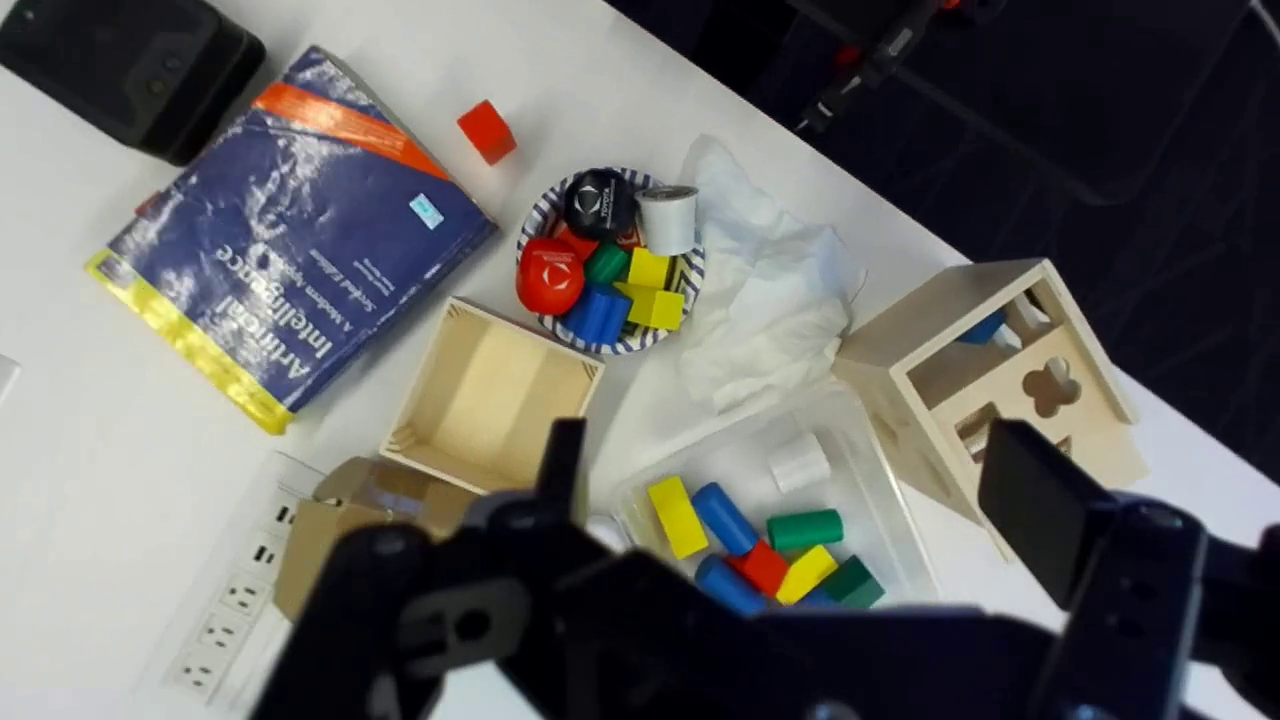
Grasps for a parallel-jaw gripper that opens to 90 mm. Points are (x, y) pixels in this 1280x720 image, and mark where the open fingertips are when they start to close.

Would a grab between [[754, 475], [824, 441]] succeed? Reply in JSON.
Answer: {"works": true}

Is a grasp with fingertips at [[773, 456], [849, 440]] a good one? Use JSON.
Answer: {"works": false, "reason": "finger_hits_object"}

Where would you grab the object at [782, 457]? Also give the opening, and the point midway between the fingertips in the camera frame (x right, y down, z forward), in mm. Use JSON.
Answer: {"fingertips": [[788, 499], [805, 417]], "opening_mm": 73, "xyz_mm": [130, 83, 633]}

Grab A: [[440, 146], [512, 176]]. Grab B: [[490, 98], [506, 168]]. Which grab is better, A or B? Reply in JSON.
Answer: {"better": "B", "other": "slips"}

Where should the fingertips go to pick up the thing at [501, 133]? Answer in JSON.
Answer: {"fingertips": [[463, 154], [513, 117]]}

